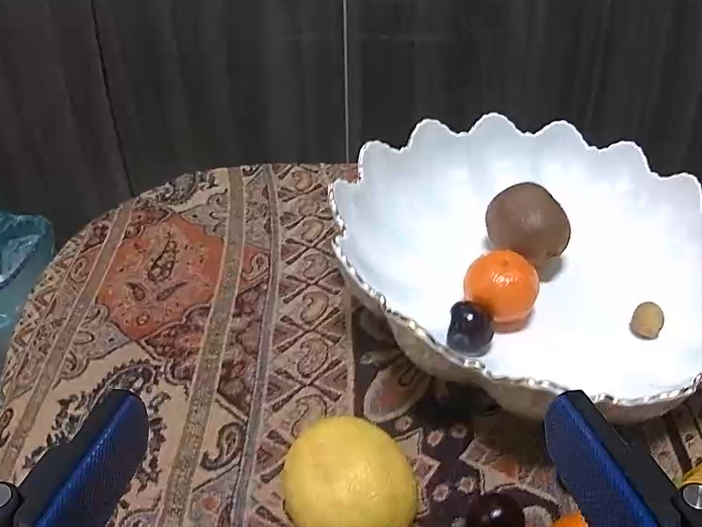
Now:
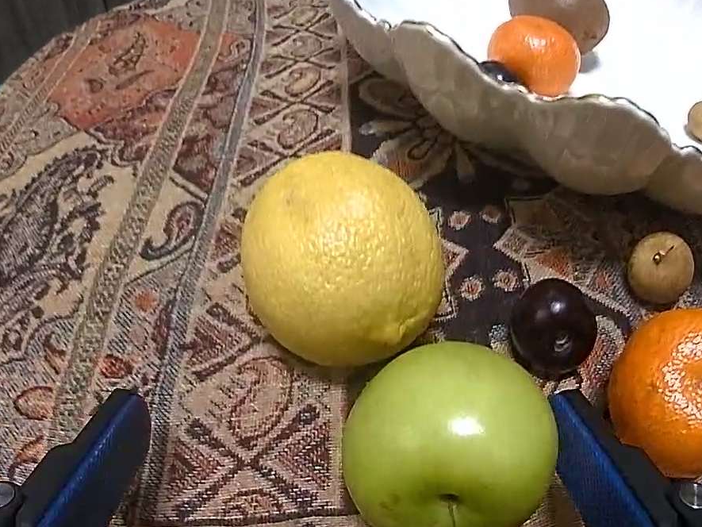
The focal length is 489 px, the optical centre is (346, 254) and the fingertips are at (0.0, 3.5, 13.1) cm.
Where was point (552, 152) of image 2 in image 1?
[499, 402]
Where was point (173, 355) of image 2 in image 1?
out of view
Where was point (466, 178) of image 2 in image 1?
[442, 399]
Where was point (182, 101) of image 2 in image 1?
[216, 322]
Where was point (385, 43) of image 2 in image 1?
[379, 313]
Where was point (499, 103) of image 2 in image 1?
[460, 370]
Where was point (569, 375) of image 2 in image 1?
out of view
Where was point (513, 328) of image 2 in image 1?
[467, 522]
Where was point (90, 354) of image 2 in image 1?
out of view
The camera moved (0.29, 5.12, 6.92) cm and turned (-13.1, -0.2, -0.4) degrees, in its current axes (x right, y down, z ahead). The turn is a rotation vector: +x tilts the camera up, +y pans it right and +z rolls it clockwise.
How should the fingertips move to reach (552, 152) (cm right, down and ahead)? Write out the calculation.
In image 1: (499, 402)
Lens distortion: too large to triangulate
Estimated depth ≈ 14.5 cm
Right of the camera ≈ 6.6 cm
Down from the camera ≈ -3.3 cm
From the fingertips = (right, down, depth) - fingertips = (6.6, -3.3, 14.5) - (0.0, 3.5, 13.1) = (6.6, -6.8, 1.4) cm
Between the fingers? no
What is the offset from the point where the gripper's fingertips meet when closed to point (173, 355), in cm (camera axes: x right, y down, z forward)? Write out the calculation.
In image 1: out of view, so can't triangulate
Estimated depth ≈ 14.1 cm
Right of the camera ≈ -5.3 cm
Down from the camera ≈ 3.1 cm
From the fingertips = (right, down, depth) - fingertips = (-5.3, 3.1, 14.1) - (0.0, 3.5, 13.1) = (-5.3, -0.4, 1.0) cm
Between the fingers? no
